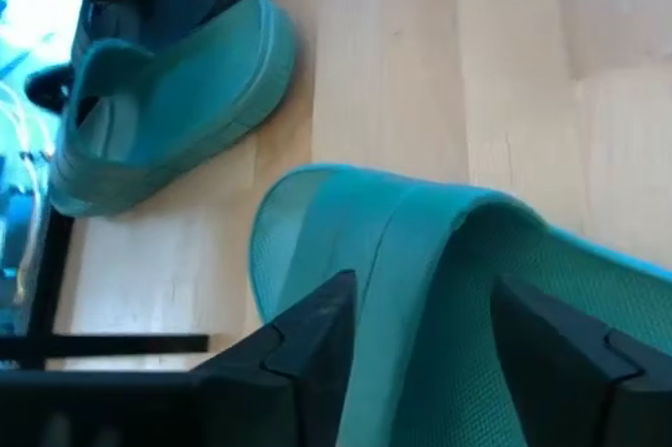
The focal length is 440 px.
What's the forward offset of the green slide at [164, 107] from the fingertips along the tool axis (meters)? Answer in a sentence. The approach-axis offset between the TCP and the green slide at [164, 107] is 0.21 meters.
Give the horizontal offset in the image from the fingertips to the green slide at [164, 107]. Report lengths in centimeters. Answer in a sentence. The left-right offset of the green slide at [164, 107] with respect to the end effector is 16 centimeters left.
